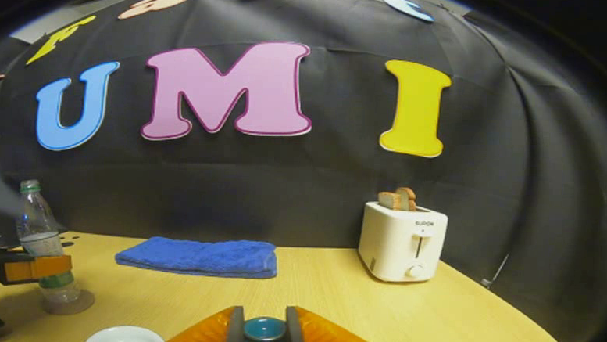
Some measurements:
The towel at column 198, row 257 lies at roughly 45.1 centimetres from the camera.
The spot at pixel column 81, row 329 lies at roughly 15.7 centimetres from the camera.
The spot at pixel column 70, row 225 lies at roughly 51.7 centimetres from the camera.
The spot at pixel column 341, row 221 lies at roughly 60.1 centimetres from the camera.
